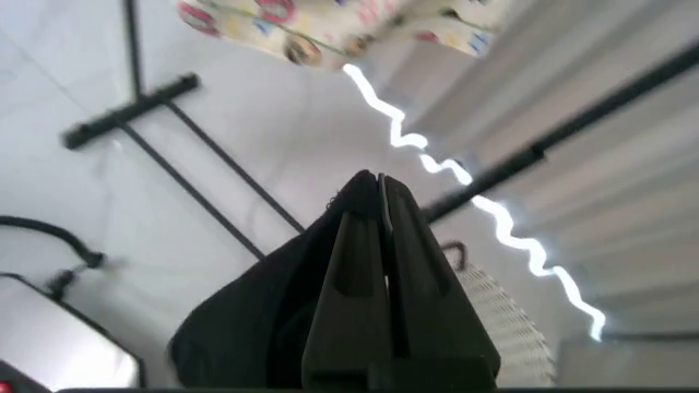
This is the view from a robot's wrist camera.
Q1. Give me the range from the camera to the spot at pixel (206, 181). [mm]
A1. The spot at pixel (206, 181) is at a depth of 990 mm.

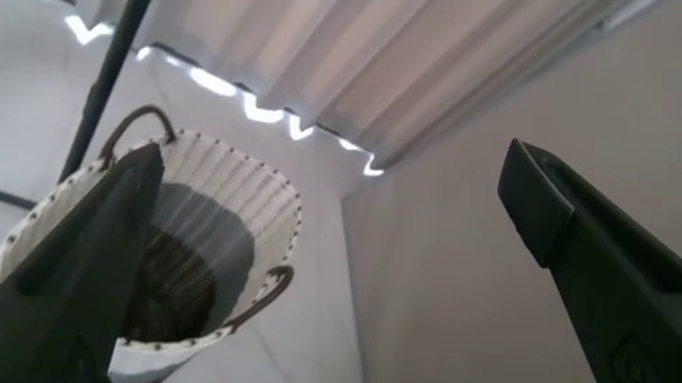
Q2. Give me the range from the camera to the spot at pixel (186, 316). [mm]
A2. The spot at pixel (186, 316) is at a depth of 980 mm.

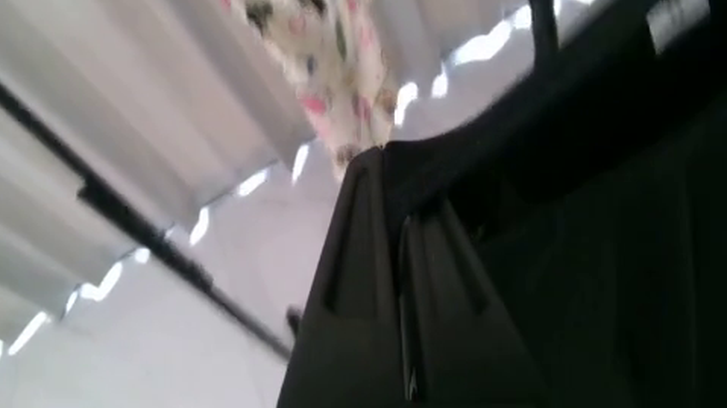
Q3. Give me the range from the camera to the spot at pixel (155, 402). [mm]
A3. The spot at pixel (155, 402) is at a depth of 1290 mm.

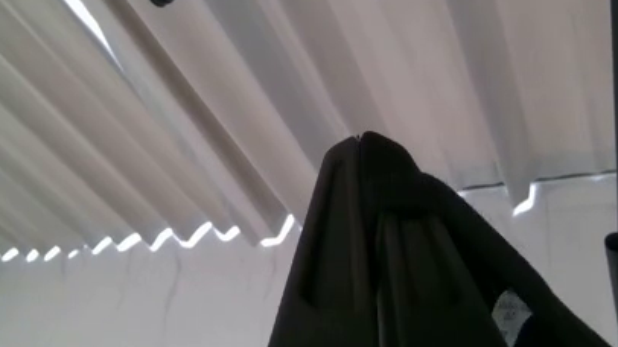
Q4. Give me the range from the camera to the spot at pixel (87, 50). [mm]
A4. The spot at pixel (87, 50) is at a depth of 1301 mm.

